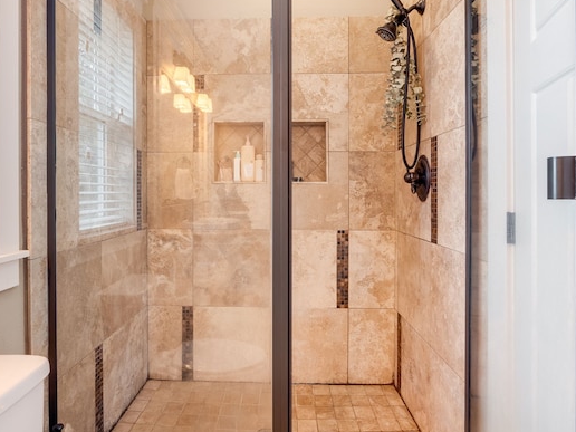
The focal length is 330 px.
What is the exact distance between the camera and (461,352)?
122 centimetres

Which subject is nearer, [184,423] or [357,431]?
[184,423]

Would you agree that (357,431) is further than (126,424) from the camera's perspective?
Yes

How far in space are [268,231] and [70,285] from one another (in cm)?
66

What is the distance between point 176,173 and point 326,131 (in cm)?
113

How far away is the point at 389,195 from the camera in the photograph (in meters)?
1.94

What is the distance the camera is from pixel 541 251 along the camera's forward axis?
90 cm

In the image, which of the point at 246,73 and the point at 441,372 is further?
the point at 441,372

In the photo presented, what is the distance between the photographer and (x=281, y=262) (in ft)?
3.19

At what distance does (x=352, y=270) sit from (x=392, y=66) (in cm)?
111

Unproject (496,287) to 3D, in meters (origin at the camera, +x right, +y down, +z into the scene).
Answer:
(0.64, 0.22, 1.07)

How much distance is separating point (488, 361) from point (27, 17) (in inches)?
68.4

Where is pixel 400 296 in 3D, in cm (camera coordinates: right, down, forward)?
(61, 44, 190)

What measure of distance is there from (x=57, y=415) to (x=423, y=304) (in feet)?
4.74

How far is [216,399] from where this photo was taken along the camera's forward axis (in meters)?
1.04

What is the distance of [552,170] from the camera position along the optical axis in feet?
2.67

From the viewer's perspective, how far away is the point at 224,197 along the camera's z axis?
995 mm

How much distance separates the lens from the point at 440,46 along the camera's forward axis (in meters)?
1.36

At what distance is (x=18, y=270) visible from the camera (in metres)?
0.89

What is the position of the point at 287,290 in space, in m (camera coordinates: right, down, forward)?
(0.00, 0.21, 0.98)

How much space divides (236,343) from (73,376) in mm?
538

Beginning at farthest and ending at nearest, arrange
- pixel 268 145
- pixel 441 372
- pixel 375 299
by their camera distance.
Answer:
pixel 375 299, pixel 441 372, pixel 268 145

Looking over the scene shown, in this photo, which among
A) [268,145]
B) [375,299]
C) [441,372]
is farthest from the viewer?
[375,299]
